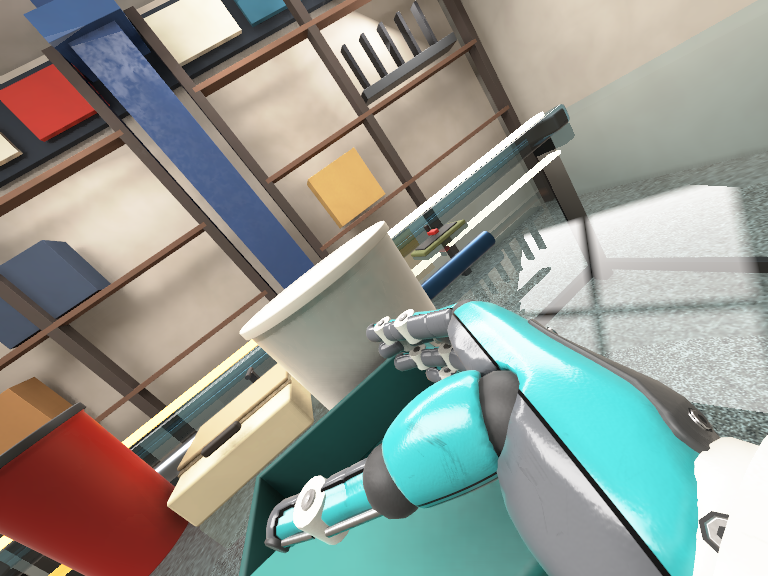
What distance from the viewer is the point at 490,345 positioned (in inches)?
2.52

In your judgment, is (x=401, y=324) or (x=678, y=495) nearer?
(x=678, y=495)

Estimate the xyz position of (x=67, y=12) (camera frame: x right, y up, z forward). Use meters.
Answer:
(-1.476, 1.285, 1.292)

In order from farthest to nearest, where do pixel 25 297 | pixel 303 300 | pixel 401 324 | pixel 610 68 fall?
pixel 610 68
pixel 25 297
pixel 303 300
pixel 401 324

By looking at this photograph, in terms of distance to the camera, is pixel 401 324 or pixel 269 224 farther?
pixel 269 224

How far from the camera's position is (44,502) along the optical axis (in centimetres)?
24.9

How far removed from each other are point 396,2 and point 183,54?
5.270ft

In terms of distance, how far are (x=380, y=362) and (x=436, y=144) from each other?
8.277 ft

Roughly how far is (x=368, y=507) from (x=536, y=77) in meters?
2.862

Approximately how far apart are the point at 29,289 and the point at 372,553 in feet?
7.668

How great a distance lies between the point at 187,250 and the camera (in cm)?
188.2

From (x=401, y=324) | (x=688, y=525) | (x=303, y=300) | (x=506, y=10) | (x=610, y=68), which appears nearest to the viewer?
(x=688, y=525)

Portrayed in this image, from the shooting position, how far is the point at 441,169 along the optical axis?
239.6 cm

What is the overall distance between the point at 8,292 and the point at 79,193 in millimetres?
657

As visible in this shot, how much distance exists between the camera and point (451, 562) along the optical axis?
0.264 feet

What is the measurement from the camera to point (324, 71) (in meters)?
2.039

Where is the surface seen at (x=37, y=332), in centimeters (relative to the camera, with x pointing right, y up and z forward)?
(-190.1, -24.4, 151.9)

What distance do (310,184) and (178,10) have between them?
123.7cm

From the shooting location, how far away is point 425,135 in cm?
232.3

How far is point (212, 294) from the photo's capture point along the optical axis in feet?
6.404

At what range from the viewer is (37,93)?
4.974 feet

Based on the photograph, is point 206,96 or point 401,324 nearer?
point 401,324

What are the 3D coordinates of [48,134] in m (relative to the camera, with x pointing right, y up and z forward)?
(-1.871, 0.856, 1.545)
